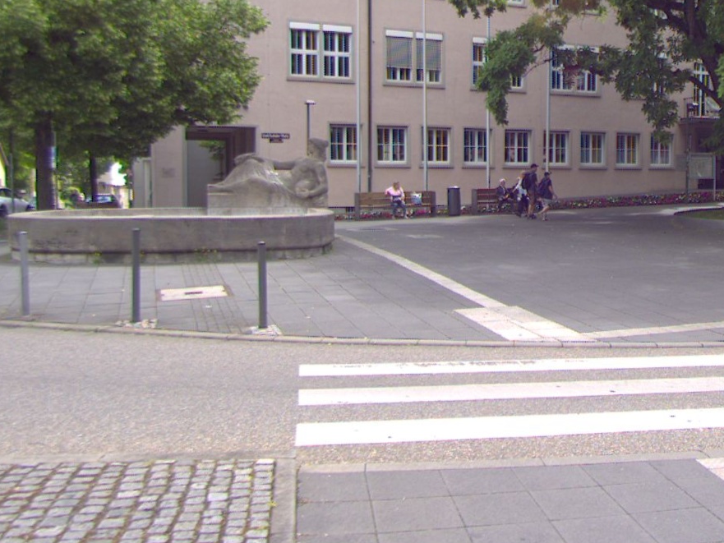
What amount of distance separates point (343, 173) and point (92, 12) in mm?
13790

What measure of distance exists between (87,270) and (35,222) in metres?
2.50

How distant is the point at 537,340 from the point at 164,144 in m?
25.7

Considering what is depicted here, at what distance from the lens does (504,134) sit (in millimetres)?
34910

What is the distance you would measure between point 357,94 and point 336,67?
5128mm

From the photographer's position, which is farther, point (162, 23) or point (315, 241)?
point (162, 23)

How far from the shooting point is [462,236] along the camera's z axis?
17.2m

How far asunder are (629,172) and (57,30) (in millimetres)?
24501

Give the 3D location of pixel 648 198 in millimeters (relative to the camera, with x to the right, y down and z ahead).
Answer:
(11715, -2832, 31752)

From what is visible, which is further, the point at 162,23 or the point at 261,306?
the point at 162,23

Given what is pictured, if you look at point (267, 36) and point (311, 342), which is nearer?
point (311, 342)

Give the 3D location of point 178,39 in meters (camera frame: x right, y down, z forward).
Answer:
(-5.03, -6.34, 24.01)

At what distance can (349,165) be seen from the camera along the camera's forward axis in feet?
109

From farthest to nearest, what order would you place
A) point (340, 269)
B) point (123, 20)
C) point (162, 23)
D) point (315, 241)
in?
1. point (162, 23)
2. point (123, 20)
3. point (315, 241)
4. point (340, 269)

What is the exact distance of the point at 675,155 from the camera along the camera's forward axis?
3704 cm

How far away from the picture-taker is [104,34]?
842 inches

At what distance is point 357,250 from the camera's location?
49.1ft

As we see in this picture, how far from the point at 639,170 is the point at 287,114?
16410 mm

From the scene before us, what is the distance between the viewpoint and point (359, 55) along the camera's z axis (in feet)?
108

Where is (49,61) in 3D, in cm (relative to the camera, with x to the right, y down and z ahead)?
(-732, -490, 2115)

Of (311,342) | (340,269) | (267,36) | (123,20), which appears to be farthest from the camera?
(267,36)

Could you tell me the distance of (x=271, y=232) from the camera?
577 inches

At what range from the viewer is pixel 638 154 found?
120 feet
